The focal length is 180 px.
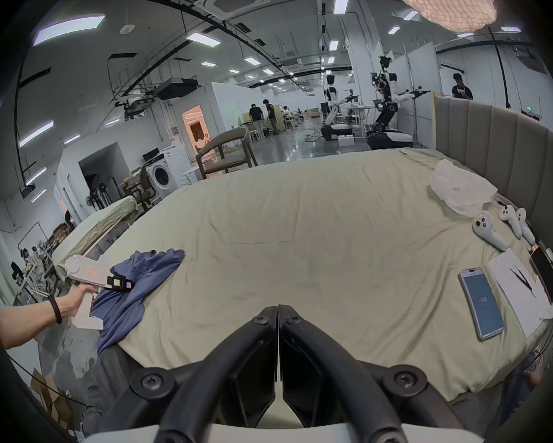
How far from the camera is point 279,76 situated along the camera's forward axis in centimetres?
598.7

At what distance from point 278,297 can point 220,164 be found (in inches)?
70.72

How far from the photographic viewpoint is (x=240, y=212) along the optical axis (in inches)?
25.35

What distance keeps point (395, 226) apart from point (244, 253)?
0.396m

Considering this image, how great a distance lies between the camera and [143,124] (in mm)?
5646

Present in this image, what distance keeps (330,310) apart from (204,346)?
0.233 m

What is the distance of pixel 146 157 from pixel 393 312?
28.274 feet

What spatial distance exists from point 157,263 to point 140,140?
327.28 inches

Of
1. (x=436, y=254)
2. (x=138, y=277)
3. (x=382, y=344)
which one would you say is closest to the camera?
(x=382, y=344)

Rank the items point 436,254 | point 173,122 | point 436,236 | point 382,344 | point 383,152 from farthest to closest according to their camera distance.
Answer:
point 173,122
point 383,152
point 436,236
point 436,254
point 382,344

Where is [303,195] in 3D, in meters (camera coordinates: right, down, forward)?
(0.096, -0.093, 0.633)

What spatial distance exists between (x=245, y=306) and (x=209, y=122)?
8017mm

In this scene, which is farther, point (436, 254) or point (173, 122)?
point (173, 122)

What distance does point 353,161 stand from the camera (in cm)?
83.8

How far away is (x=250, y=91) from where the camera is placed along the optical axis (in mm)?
6651

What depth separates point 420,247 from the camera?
1.025ft

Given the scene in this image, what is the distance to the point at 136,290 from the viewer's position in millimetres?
380

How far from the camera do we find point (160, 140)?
6.452 meters

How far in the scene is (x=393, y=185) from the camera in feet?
1.798

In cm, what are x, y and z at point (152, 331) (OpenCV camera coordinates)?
(-28.3, 24.2, 28.9)

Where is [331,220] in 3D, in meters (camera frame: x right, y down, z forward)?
(0.150, -0.003, 0.474)

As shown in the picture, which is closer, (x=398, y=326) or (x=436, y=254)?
(x=398, y=326)
